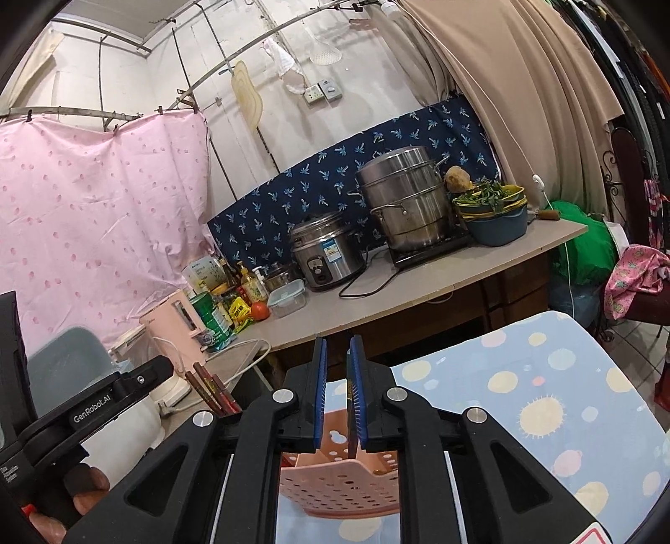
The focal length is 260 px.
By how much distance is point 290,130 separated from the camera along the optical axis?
115.7 centimetres

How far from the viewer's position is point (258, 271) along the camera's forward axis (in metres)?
1.244

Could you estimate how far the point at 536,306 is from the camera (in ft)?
2.345

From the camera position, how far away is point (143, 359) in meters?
0.554

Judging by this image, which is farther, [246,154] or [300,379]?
[246,154]

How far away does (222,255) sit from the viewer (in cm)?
133.0

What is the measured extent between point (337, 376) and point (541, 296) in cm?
79.0

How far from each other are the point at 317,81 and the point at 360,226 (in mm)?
821

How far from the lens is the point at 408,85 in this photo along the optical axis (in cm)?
100.7

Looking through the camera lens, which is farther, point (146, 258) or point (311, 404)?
point (146, 258)

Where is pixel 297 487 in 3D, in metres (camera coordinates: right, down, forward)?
(-0.040, 0.209, 0.200)

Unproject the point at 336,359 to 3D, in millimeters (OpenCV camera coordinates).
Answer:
(-2, 264, 855)

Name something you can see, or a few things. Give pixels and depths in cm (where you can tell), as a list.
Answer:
- holder (339,486): 18.7 cm
- thin dark chopstick (350,419)

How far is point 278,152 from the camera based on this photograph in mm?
1203

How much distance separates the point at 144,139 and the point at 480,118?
5.044ft

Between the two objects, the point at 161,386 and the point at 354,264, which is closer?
the point at 161,386

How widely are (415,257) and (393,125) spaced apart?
2.120 ft

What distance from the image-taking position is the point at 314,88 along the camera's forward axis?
103.5 centimetres
